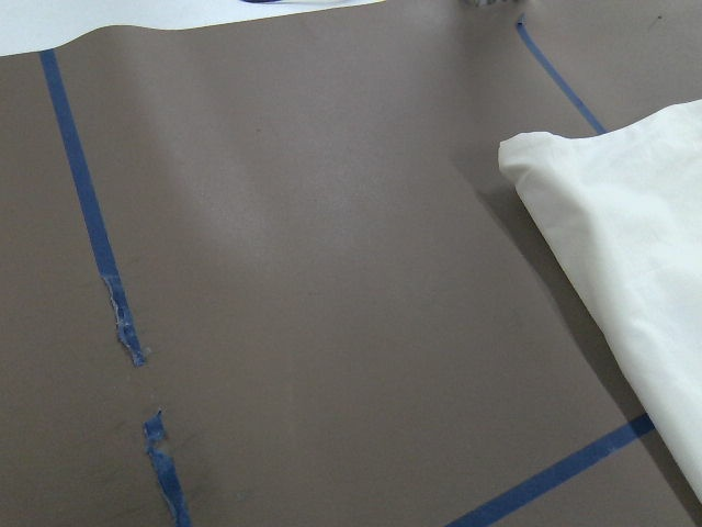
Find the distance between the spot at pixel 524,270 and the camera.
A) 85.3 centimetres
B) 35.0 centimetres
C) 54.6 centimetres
B
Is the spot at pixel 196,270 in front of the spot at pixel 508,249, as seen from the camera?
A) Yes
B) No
A
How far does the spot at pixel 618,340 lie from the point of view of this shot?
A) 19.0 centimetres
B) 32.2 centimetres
B
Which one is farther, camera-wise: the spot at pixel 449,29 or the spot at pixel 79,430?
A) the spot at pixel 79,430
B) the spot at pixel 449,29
B
